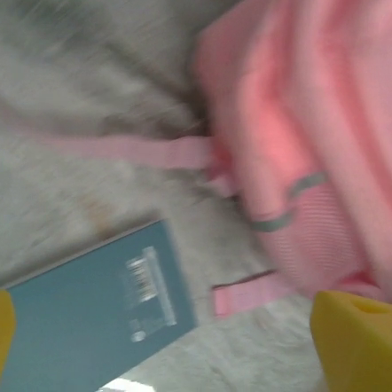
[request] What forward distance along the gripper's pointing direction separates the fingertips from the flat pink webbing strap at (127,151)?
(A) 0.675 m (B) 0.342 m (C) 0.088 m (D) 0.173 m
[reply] (D)
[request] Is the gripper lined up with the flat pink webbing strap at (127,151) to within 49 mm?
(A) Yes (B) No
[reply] (A)
